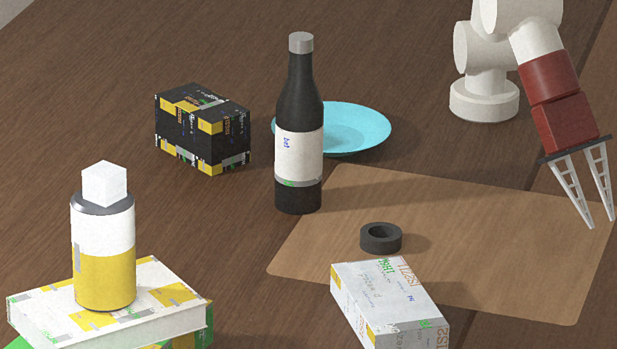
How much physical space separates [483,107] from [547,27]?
1.444 feet

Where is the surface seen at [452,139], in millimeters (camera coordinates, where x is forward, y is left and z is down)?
(2672, -196, -48)

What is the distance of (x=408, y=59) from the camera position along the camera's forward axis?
114.75 inches

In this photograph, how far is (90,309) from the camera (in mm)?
2050

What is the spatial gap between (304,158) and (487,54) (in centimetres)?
38.1

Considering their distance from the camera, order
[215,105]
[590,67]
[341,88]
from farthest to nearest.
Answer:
1. [590,67]
2. [341,88]
3. [215,105]

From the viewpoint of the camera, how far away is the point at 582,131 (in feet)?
7.491

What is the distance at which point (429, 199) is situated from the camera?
2510 millimetres

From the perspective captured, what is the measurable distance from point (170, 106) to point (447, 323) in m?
0.592

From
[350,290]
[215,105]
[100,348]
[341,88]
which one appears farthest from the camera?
[341,88]

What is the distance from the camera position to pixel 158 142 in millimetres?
2627

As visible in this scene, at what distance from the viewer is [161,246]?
2.385m

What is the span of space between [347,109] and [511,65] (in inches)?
9.23

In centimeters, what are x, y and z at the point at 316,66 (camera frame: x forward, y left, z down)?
(288.4, -1.1, -15.9)

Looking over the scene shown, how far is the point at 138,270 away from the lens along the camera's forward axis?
2136 mm

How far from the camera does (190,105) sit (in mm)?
2572

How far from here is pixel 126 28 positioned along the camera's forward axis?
2999 millimetres

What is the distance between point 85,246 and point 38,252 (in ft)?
1.186

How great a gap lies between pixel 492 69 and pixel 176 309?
2.630ft

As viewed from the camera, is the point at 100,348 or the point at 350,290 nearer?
the point at 100,348

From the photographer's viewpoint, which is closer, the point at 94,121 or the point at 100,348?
the point at 100,348

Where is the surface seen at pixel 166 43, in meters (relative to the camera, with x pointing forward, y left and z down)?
(2.951, 0.213, -0.198)
